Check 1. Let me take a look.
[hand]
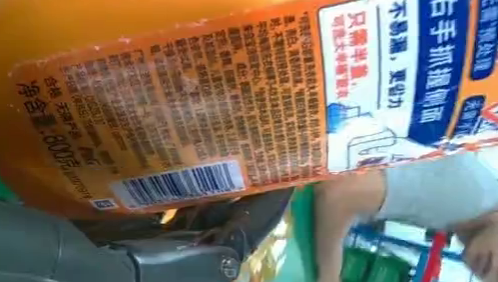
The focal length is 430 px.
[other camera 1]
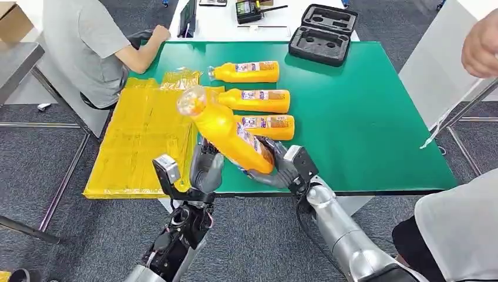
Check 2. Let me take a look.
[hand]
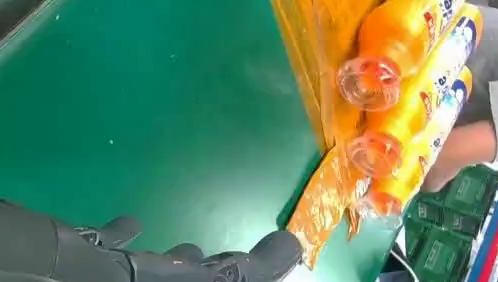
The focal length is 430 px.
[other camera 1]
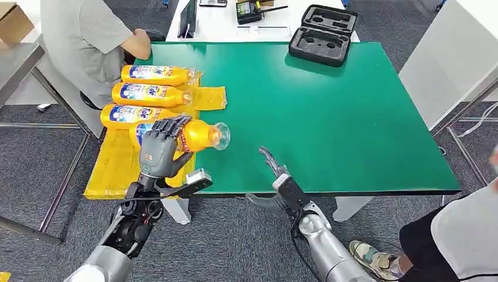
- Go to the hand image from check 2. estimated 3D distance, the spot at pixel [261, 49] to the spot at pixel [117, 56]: 15 centimetres
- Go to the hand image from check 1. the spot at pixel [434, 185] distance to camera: 79 centimetres
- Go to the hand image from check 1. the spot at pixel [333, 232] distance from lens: 81 centimetres
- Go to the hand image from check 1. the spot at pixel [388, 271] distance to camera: 283 centimetres
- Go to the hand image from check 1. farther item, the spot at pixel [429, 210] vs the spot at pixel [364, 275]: the spot at pixel [364, 275]
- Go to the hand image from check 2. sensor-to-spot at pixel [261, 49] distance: 36 centimetres
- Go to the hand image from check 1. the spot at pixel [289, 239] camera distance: 75 centimetres
